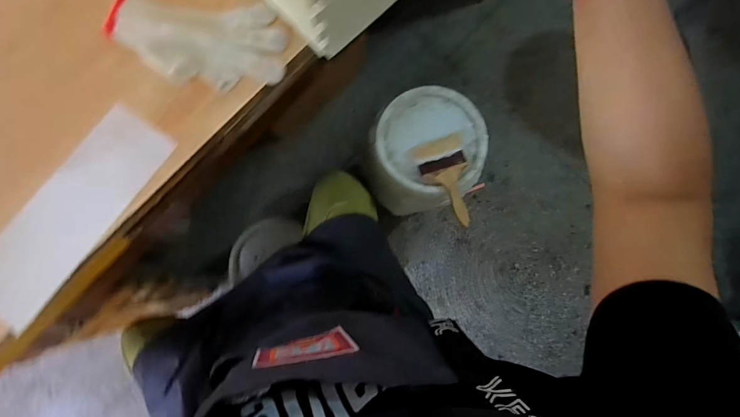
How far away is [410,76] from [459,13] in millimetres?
320

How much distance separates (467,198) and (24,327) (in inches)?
44.83

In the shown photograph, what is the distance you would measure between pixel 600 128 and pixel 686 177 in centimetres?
6.9

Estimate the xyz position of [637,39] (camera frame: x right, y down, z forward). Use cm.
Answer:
(18.5, -11.7, 24.9)

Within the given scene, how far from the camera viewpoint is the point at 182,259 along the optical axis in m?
1.110

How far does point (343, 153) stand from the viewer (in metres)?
1.289

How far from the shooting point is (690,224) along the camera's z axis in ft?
0.825

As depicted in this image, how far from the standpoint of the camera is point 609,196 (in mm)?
310

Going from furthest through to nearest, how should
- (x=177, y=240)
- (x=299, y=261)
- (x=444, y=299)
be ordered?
(x=444, y=299) → (x=177, y=240) → (x=299, y=261)

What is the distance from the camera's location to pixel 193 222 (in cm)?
113.0

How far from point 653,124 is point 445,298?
40.35 inches

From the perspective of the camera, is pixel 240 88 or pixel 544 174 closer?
pixel 240 88

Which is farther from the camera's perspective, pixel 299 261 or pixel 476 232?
pixel 476 232

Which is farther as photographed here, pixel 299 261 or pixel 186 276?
pixel 186 276

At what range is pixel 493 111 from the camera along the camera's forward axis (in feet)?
4.435

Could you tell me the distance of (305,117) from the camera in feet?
4.041

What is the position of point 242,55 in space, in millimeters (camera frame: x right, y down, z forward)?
(-156, -187, 445)

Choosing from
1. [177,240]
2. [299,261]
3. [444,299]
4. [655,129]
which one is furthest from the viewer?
[444,299]

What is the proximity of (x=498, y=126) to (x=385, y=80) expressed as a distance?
17.76 inches

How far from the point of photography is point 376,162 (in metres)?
0.820

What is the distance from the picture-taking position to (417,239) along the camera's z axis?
124.5 cm

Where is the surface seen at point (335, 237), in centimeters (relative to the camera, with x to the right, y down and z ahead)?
(-6.1, 5.2, 65.4)

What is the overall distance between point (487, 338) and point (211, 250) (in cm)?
93.9
